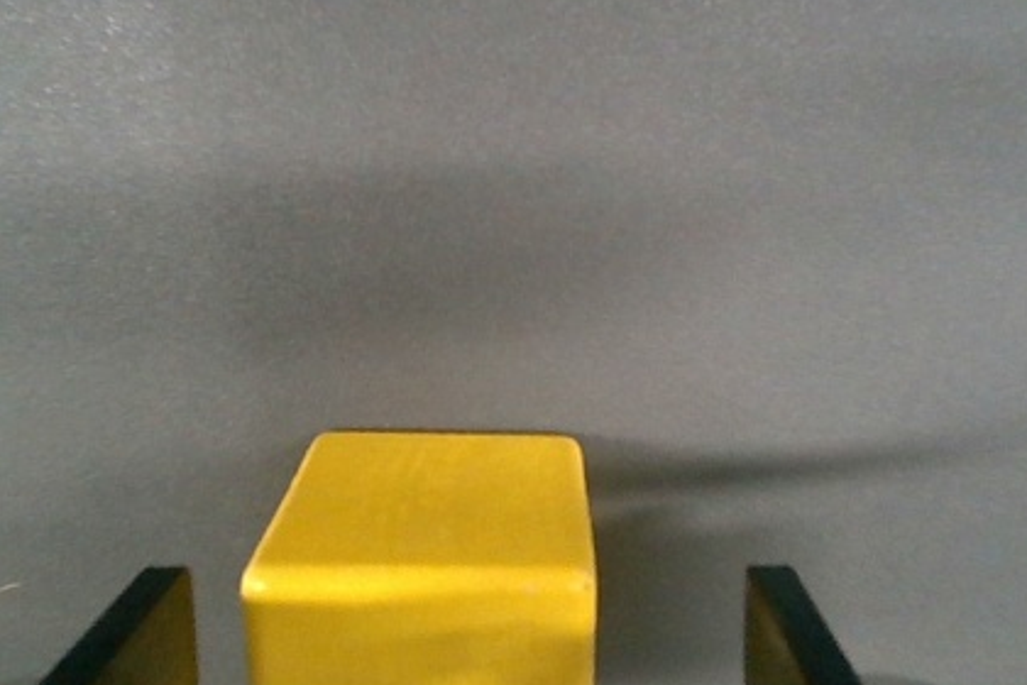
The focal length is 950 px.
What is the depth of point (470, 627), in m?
0.126
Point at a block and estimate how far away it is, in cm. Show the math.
Pixel: (416, 590)
Opposite edges: (248, 640), (592, 640)
Size in the image = 592 - 248 = 344 px
Real size: about 4.6 cm
Distance = focal length * real size / size in the image = 950 * 4.6 / 344 = 12.7 cm
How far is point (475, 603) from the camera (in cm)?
12.6
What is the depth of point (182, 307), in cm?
17.0
